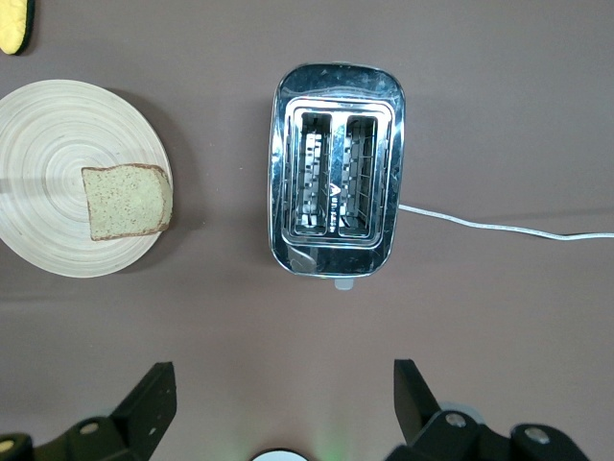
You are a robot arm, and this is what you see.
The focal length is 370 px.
**Question:** Quick one: depth of the surface at (394, 221) in inches? Digits only.
**Answer:** 17.6

**Question:** Give an estimate of the distance between the surface at (394, 221) and the surface at (576, 64). Report lengths in inches. Digits only.
**Answer:** 16.7

**Question:** How far away from the viewer does the surface at (425, 269) sit in inches? Digits only.
**Answer:** 25.1

**Question:** Work out how far the surface at (576, 64) is from the camera's viewpoint. Report lengths in inches. Digits only.
**Answer:** 22.7

**Question:** Please tell me the depth of the surface at (220, 321) as seen from the camera. Report lengths in inches. Digits only.
**Answer:** 25.7

